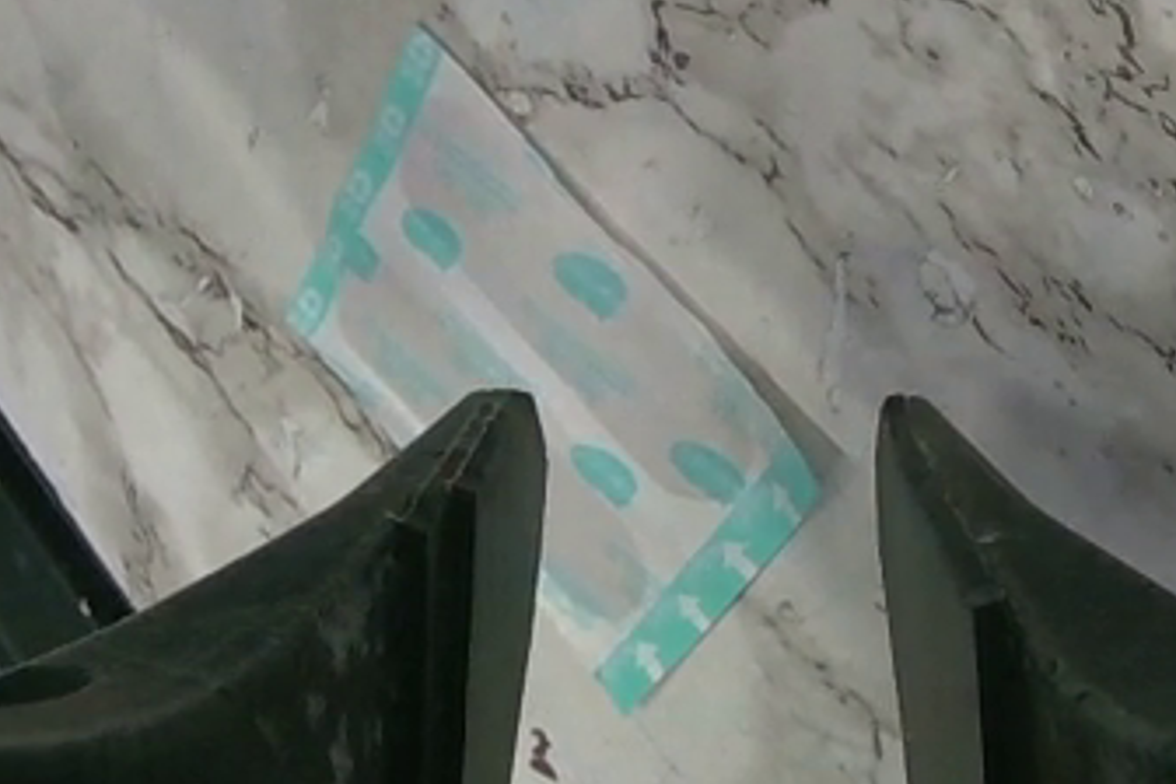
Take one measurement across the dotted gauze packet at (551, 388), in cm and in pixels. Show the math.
Actual size ≈ 8.9 cm
Edges: (357, 160), (734, 602)
Apparent size = √((734 - 357)² + (602 - 160)²) = 581 px
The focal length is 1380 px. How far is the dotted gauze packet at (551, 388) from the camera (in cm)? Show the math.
Depth = focal length · actual size / apparent size = 1380 · 8.9 / 581 = 21.1 cm
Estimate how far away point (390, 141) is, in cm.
20.9
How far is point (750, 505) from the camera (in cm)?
18.8
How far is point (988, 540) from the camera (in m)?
0.098
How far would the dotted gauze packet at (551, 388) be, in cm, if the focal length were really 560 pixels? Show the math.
Depth = focal length · actual size / apparent size = 560 · 8.9 / 581 = 8.6 cm
